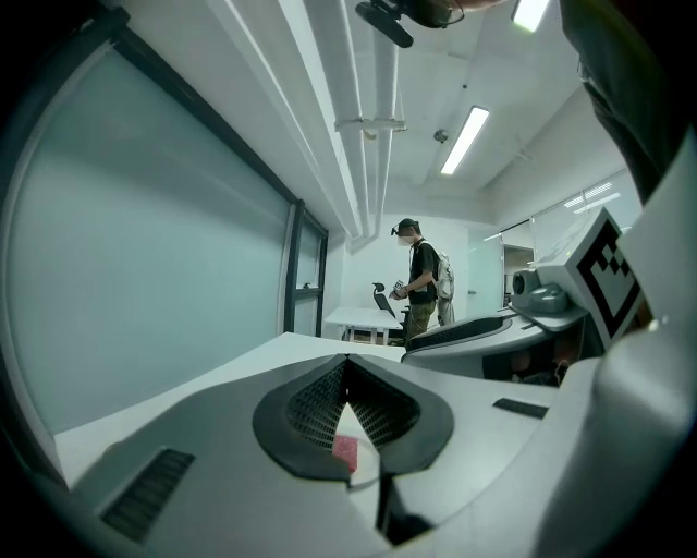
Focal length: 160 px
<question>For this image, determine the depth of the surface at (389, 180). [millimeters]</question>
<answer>3299</answer>
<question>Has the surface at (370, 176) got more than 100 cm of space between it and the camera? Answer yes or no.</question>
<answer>Yes</answer>
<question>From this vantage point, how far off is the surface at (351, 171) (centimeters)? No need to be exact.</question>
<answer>128</answer>
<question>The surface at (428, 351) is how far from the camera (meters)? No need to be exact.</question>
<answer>0.10</answer>
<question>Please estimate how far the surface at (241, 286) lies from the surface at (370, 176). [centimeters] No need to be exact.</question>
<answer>334</answer>
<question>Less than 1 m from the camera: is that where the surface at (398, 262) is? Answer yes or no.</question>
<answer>No</answer>
